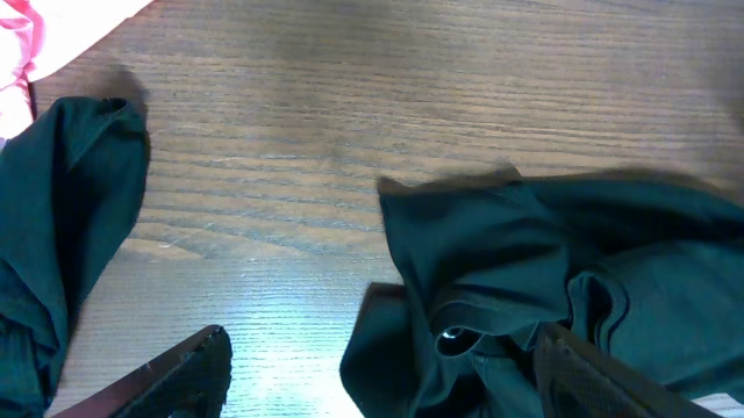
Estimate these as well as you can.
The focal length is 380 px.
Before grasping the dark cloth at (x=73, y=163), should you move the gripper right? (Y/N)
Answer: N
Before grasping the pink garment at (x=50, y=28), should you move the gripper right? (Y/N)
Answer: N
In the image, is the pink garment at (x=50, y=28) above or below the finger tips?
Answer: In the image, the pink garment at (x=50, y=28) is above the finger tips.
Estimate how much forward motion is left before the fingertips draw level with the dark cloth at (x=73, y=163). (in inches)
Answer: I'd say 4.9 in.
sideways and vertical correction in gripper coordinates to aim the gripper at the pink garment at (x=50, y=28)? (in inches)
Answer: Move 8.1 in to the left and 2.8 in up.
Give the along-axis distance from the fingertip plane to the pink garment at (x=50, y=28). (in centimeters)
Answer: 19.3 cm along the approach axis.
